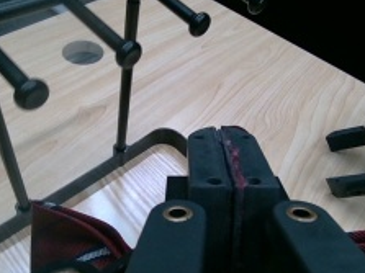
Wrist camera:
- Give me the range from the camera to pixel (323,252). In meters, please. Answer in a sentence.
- Pixel (323,252) is at a depth of 0.061 m.
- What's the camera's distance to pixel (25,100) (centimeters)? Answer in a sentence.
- The camera sees pixel (25,100) at a depth of 12.0 cm.
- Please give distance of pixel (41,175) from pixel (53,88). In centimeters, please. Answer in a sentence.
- The actual distance between pixel (41,175) and pixel (53,88) is close to 11.4 cm.
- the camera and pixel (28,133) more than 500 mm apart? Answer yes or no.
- no
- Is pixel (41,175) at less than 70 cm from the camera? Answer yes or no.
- yes
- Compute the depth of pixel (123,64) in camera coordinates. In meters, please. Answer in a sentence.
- Seen from the camera, pixel (123,64) lies at a depth of 0.146 m.
